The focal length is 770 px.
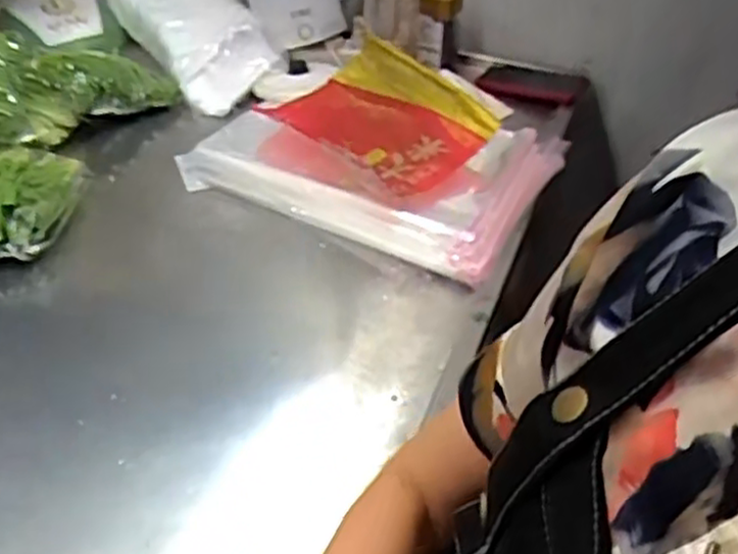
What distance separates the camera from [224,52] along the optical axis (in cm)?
124.3

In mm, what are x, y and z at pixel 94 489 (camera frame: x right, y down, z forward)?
(-243, 188, 681)

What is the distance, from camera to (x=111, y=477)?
27.18 inches

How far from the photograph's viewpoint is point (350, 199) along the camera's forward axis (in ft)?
3.275

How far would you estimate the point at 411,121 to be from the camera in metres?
1.080

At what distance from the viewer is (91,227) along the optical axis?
100.3 centimetres

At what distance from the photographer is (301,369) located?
822 millimetres

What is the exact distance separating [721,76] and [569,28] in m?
0.241

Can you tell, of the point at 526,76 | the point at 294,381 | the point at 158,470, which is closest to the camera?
the point at 158,470

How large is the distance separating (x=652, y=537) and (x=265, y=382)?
590mm

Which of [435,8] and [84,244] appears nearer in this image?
[84,244]

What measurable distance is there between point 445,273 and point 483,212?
0.328ft

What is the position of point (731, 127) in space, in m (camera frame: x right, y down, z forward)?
(0.139, -0.058, 0.298)

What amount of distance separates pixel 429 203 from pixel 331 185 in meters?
0.130

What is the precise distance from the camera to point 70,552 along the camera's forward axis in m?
0.635

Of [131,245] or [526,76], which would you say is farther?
[526,76]

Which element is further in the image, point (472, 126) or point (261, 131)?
point (261, 131)

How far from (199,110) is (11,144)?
0.295 metres

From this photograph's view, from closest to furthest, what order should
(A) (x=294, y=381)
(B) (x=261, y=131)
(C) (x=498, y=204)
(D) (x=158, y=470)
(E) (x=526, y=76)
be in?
(D) (x=158, y=470), (A) (x=294, y=381), (C) (x=498, y=204), (B) (x=261, y=131), (E) (x=526, y=76)

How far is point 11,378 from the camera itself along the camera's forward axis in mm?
785

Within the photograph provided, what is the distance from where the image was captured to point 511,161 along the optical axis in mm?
1020

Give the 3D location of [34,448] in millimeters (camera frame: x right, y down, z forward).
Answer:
(-312, 160, 717)

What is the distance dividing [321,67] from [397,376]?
0.686 metres
